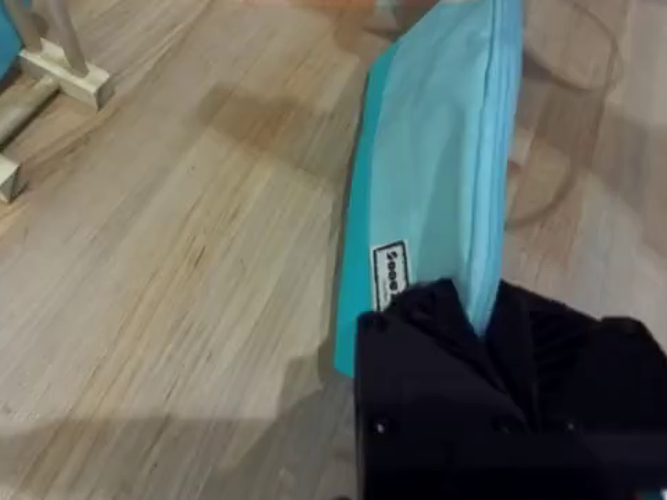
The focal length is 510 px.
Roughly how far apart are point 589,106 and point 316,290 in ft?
0.848

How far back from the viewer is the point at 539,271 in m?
0.299

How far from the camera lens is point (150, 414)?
22.3 centimetres

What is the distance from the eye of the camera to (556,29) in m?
0.395

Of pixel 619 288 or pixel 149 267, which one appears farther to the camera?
pixel 619 288

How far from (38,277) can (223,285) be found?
3.24 inches

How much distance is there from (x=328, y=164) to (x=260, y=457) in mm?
161

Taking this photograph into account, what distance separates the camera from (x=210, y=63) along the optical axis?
30.5 centimetres

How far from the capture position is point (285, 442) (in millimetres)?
230

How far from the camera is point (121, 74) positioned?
289mm

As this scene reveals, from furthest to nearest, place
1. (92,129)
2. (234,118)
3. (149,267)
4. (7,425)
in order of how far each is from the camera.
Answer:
(234,118)
(92,129)
(149,267)
(7,425)

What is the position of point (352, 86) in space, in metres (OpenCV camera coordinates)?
(0.012, -0.104, 0.323)

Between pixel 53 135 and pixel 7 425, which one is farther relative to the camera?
pixel 53 135

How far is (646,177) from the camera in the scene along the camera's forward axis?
35.2cm

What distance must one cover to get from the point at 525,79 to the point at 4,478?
1.249ft

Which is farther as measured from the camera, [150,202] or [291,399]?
[150,202]

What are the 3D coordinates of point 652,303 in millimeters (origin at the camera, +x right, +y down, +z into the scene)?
(199, 33, 309)

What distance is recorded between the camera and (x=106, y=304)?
237 millimetres

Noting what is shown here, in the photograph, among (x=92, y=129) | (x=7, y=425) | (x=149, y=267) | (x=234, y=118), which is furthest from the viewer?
(x=234, y=118)

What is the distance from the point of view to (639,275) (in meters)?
0.316

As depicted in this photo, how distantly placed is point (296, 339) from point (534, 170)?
19.7cm

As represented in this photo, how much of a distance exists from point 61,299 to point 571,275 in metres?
0.277

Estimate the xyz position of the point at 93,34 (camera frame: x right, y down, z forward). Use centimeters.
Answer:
(-13.7, -12.4, 29.5)
